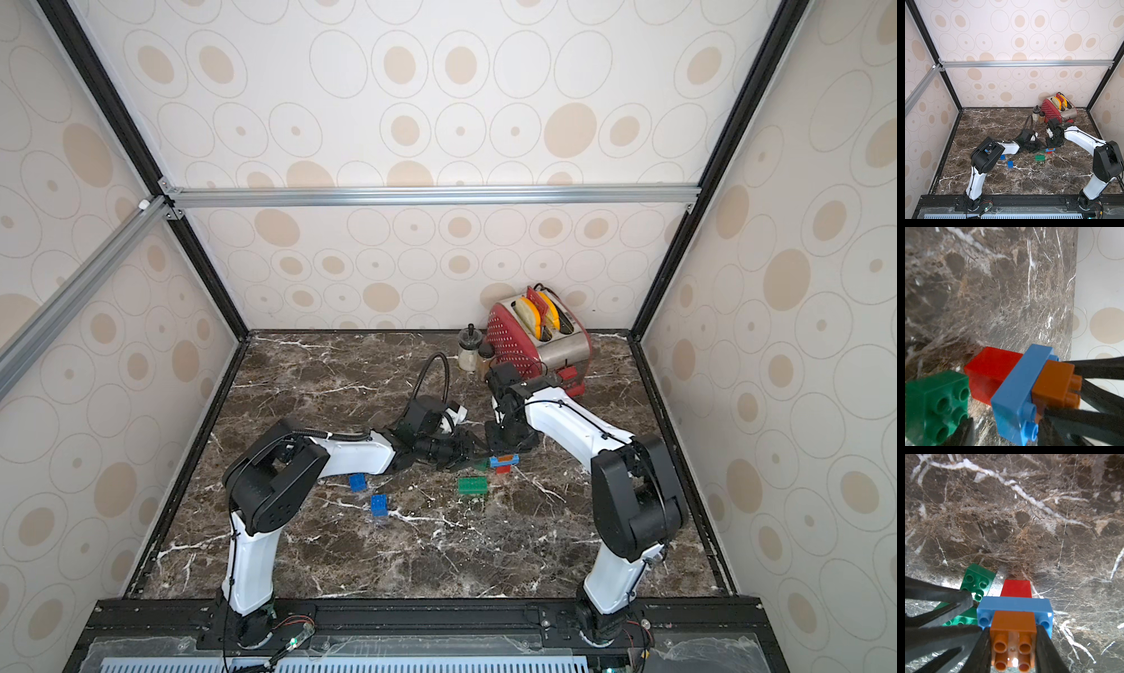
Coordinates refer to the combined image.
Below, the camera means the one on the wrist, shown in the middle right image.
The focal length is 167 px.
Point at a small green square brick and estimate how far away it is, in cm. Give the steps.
Pixel: (933, 405)
Edges: (905, 411), (967, 411)
Span in the image = 967 − 905 = 62 px
Actual span ≈ 3.5 cm
Depth = focal length × actual span / span in the image = 167 × 3.5 / 62 = 9.4 cm
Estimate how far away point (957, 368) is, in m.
0.127
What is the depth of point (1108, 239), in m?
0.443
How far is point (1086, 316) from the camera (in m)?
0.529
